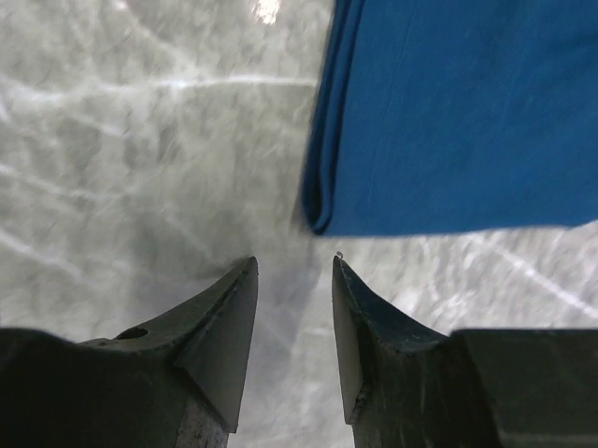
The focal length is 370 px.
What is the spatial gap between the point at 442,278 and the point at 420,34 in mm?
119

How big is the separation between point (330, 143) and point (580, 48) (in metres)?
0.118

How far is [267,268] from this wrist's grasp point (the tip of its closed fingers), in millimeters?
13

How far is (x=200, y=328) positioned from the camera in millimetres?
80

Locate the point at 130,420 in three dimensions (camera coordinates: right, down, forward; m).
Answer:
(-0.025, 0.028, 0.052)

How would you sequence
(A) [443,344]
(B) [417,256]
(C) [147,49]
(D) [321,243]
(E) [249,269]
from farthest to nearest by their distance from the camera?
1. (B) [417,256]
2. (D) [321,243]
3. (E) [249,269]
4. (C) [147,49]
5. (A) [443,344]

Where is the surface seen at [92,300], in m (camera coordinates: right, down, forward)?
(-0.080, 0.029, 0.137)

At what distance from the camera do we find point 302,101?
0.436 ft

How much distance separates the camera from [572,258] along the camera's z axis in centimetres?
22.3

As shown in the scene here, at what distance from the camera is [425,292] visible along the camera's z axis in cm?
19.3

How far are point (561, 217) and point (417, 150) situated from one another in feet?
0.345

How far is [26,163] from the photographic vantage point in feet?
0.370

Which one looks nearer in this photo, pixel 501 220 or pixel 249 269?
pixel 249 269

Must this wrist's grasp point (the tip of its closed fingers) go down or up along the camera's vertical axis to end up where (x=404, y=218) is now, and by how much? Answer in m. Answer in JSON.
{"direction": "up", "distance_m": 0.020}

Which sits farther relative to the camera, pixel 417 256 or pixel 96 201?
pixel 417 256

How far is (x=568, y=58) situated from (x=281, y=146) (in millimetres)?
130

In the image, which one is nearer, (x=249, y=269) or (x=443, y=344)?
(x=443, y=344)

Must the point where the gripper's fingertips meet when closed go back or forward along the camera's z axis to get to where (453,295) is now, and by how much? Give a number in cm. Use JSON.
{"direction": "forward", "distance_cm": 5.2}

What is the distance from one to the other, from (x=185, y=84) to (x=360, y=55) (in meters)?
0.061

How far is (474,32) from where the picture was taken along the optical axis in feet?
0.451

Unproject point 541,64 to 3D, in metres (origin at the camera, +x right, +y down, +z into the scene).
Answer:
(0.099, -0.066, 0.153)

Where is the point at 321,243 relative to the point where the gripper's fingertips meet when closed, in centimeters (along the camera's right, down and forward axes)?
(1.2, -0.9, 1.0)

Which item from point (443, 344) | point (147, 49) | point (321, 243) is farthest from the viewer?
point (321, 243)

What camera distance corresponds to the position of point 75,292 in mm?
134

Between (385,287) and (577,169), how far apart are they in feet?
0.381

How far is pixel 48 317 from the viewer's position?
13.4 cm

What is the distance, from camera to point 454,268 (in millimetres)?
193
